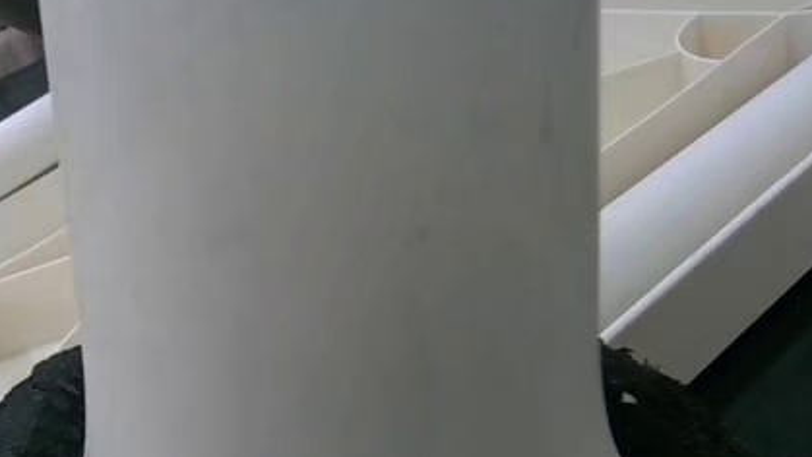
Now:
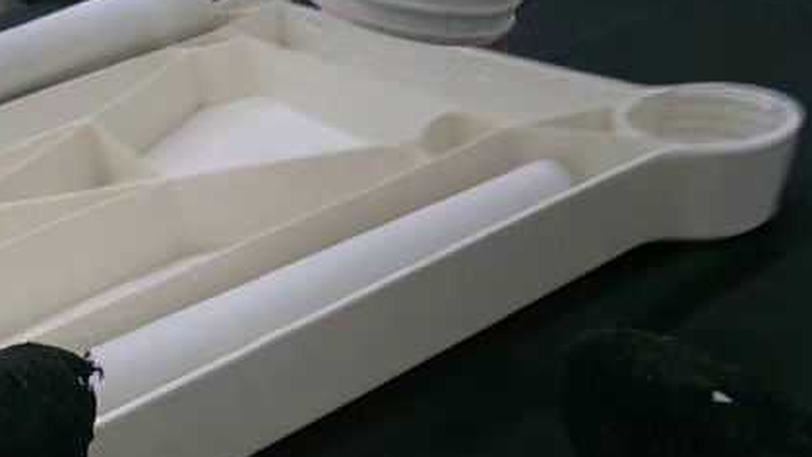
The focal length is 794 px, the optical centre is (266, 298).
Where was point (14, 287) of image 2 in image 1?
hidden
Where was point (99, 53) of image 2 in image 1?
hidden
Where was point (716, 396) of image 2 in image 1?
on the gripper
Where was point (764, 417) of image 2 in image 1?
on the gripper
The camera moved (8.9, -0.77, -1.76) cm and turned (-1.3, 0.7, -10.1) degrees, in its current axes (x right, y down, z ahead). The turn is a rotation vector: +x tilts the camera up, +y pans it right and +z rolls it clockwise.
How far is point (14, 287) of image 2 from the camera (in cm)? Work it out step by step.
Same point in image 1: hidden, so can't triangulate
Depth ≈ 24.6 cm
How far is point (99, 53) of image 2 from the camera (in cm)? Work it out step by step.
Same point in image 1: hidden, so can't triangulate
Depth ≈ 40.5 cm
